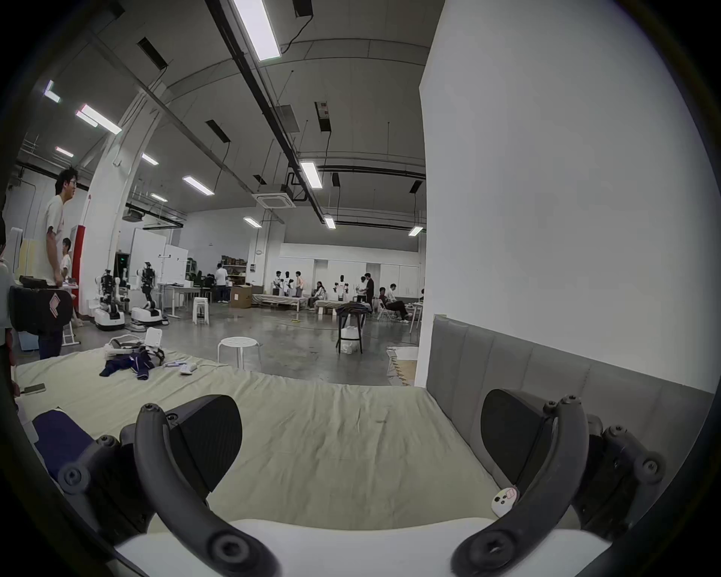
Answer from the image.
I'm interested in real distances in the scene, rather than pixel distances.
Find the distance between pixel (372, 478) and pixel (305, 188).

I get 20.4 ft.

If you measured from the camera, would pixel (372, 478) or pixel (303, 106) be closer?

Pixel (372, 478) is nearer the lens.

What's the depth to pixel (540, 374)?

Around 1.1 ft.

Is pixel (305, 188) nearer the camera than pixel (401, 236) is?

yes

For pixel (291, 136) and pixel (312, 284), which is farther from the camera?

Looks like pixel (312, 284).

Checking: how far is pixel (291, 136) from pixel (401, 236)?

About 19.4 ft, straight-line.

What's the straight distance from pixel (540, 374) over to pixel (303, 106)?

20.7 ft

